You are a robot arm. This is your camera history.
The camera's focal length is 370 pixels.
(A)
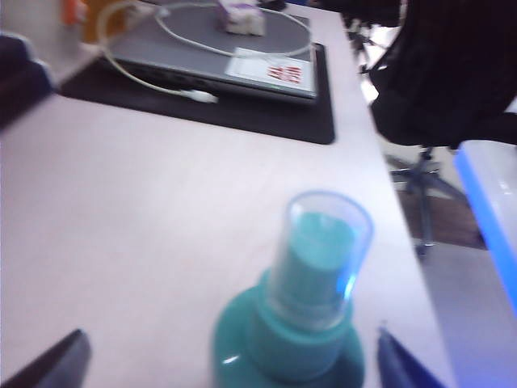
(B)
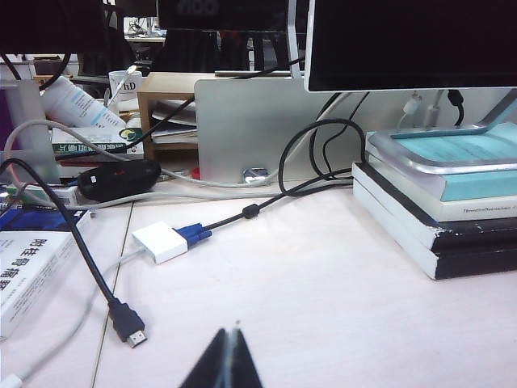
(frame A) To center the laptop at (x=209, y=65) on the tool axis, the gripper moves 0.052 m to the left and 0.012 m up.
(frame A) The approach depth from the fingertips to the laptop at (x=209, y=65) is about 0.334 m.
